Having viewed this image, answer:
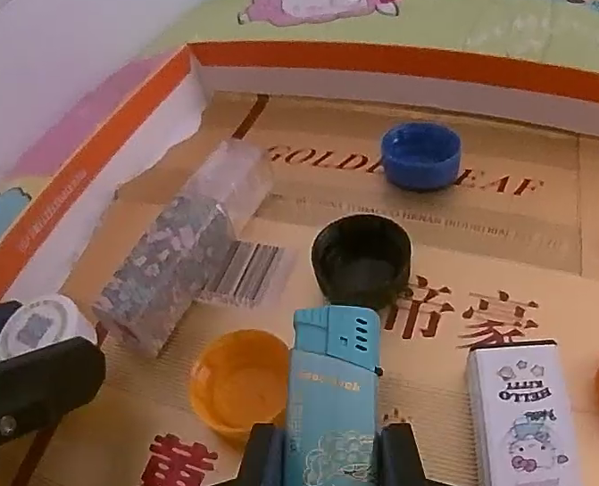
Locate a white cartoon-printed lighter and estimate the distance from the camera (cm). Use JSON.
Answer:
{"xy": [529, 455], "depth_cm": 11.4}

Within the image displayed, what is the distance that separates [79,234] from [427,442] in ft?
0.502

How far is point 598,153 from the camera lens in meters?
0.205

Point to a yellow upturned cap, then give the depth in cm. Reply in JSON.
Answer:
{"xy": [239, 374], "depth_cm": 15.1}

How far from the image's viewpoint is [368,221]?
0.569ft

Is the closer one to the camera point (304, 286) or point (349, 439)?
point (349, 439)

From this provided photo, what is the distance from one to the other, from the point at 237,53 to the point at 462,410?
194 millimetres

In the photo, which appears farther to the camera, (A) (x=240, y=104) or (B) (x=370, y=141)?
(A) (x=240, y=104)

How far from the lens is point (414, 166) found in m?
0.194

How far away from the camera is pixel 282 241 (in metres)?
0.190

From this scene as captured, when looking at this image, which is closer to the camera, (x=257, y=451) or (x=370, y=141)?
(x=257, y=451)

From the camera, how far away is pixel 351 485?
0.364ft

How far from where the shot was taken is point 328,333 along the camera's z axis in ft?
0.447

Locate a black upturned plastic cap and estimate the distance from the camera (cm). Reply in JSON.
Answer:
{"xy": [361, 259], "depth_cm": 17.1}

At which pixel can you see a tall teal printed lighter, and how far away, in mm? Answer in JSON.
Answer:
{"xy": [330, 473], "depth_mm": 113}

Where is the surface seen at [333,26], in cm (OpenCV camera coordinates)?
(2.0, -13.8, 33.0)

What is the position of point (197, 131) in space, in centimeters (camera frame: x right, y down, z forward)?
(-4.9, -5.4, 25.7)

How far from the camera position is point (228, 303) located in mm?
176

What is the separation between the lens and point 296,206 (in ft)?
0.664

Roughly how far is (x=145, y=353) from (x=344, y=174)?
0.103m
